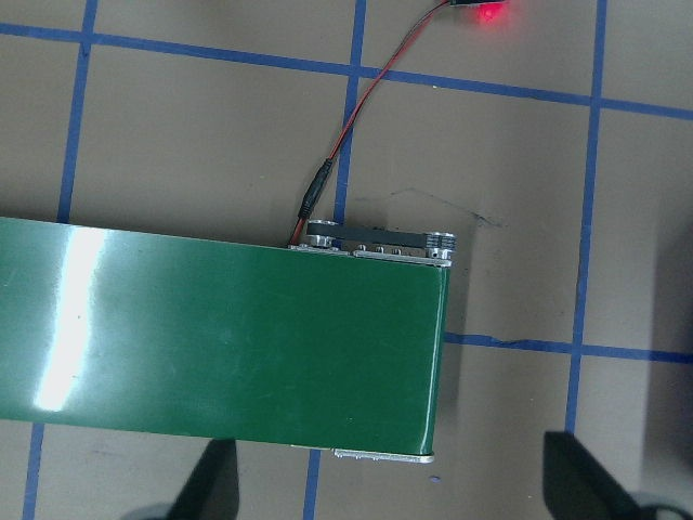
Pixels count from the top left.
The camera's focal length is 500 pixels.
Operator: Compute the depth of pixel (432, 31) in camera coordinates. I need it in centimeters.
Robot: 47.1 cm
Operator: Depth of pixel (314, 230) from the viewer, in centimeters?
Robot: 41.6 cm
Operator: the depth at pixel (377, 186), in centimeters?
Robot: 46.3 cm
